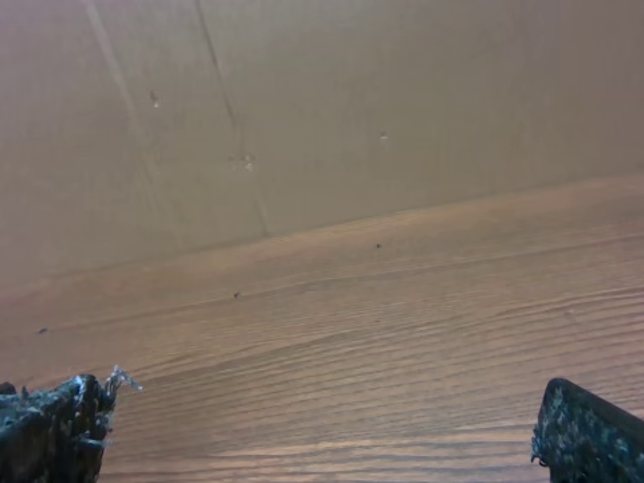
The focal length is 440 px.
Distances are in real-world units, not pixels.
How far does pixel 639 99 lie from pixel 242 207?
0.543 metres

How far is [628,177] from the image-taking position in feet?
1.797

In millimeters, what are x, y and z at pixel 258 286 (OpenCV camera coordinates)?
(-77, 55, 533)

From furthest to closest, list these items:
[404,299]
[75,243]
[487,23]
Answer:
[75,243]
[487,23]
[404,299]

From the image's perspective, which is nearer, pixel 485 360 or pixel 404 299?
pixel 485 360

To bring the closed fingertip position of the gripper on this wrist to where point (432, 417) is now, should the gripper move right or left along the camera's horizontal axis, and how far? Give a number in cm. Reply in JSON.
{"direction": "right", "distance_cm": 7.6}

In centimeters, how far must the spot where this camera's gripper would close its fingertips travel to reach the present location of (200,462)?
27.5

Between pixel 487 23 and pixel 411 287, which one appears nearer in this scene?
pixel 411 287

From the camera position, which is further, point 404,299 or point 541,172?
point 541,172

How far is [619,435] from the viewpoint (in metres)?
0.069

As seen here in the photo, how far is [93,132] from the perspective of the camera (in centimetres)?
61.9

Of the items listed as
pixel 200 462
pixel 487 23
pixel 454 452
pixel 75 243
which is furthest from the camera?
pixel 75 243

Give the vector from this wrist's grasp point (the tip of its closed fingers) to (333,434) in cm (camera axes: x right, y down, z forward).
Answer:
(0.7, 10.4, 21.8)

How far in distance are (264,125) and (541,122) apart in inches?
14.33

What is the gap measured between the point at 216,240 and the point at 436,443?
0.479 m

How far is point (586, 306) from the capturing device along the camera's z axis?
361 mm

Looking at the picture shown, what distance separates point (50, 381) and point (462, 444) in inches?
16.45

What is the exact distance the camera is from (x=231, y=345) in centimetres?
43.8

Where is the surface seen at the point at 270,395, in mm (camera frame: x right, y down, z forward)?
(-43, 128, 363)

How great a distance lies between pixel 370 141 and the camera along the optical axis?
59.0cm

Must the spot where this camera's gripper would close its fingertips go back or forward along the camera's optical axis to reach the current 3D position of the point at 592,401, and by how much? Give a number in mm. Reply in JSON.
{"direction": "back", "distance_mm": 17}

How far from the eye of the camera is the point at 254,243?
65.3 cm

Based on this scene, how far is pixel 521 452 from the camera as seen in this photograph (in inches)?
10.43

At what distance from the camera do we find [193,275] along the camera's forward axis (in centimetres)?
60.4

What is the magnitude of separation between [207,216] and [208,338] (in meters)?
0.250

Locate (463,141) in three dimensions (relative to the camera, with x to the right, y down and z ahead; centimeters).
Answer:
(18.9, -13.3, 57.8)

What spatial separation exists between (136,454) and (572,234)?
0.469 metres
